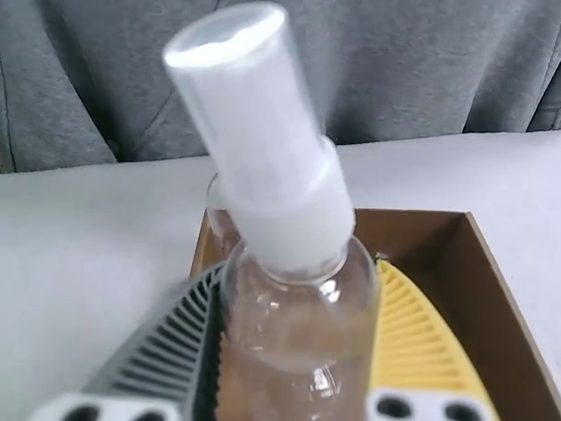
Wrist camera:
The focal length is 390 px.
1. which one is more distant the cardboard box located at (493, 285) or the point at (10, 189)
The point at (10, 189).
2. What's the depth to the point at (538, 20)?
Approx. 30 cm.
3. Estimate the distance between the camera and the point at (100, 204).
Approx. 31 cm.
4. I'm wondering how far the point at (486, 303) is from the point at (100, 204).
Approx. 27 cm.
5. Give me the range from the camera to the point at (5, 116).
Approx. 29 cm.
6. Report the depth value at the point at (25, 306).
Approx. 24 cm.
7. Report the depth value at the point at (397, 127).
Approx. 33 cm.
